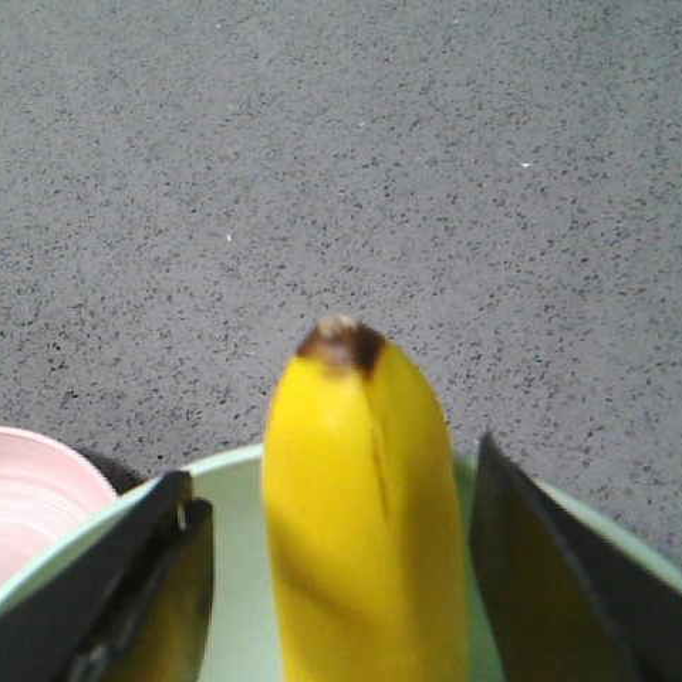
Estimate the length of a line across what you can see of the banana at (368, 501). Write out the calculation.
True span: about 3.3 cm
Endpoints: (266, 513), (455, 491)
Apparent span = sqrt((455 - 266)^2 + (513 - 491)^2) = 190 px
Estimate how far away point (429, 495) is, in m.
0.12
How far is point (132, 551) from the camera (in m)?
0.09
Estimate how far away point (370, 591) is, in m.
0.12
